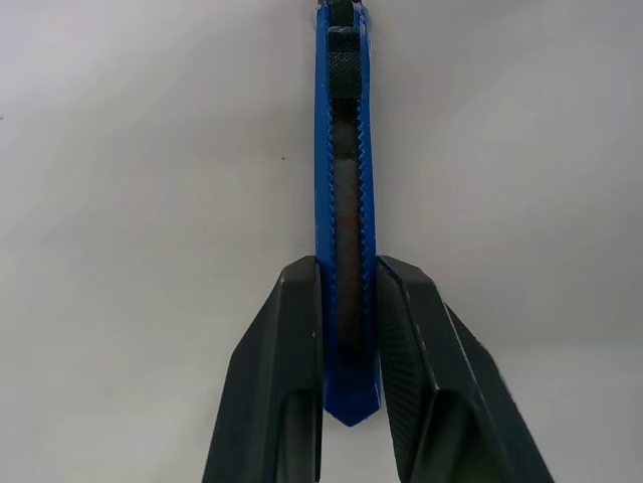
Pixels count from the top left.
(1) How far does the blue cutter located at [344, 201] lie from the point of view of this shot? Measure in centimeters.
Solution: 9.5
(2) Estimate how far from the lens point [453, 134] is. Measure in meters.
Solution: 0.107
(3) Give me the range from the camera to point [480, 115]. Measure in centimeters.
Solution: 10.7
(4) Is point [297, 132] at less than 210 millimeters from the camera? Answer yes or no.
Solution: yes
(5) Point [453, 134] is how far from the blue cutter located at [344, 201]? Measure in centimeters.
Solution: 3.8
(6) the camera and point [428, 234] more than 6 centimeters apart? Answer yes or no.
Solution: yes
